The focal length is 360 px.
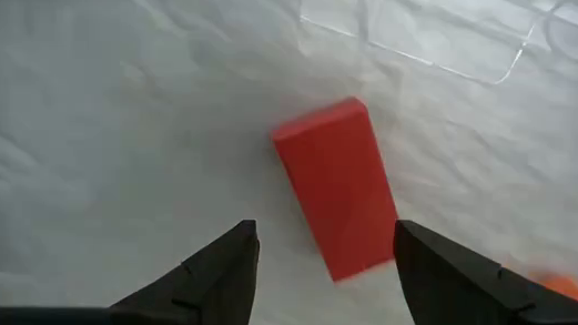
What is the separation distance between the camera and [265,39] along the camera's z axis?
11.7 cm

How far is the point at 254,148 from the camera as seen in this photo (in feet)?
0.427

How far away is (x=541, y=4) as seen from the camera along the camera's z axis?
4.82 inches

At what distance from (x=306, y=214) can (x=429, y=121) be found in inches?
2.26

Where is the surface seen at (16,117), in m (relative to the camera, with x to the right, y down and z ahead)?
(-0.091, -0.015, 0.117)

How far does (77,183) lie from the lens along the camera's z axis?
0.128 m

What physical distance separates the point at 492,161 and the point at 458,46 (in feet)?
0.161

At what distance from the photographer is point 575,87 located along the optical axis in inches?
5.32

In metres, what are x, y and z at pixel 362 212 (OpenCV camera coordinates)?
(0.026, 0.018, 0.127)

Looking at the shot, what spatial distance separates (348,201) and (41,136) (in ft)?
0.353

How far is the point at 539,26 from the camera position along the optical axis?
0.410 ft

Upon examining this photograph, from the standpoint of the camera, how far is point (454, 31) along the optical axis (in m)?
0.123

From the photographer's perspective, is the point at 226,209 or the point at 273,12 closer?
the point at 273,12

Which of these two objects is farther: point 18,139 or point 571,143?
point 571,143

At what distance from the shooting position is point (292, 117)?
12.7 cm

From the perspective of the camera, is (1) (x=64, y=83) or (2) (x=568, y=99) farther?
(2) (x=568, y=99)

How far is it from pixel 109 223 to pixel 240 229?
69mm
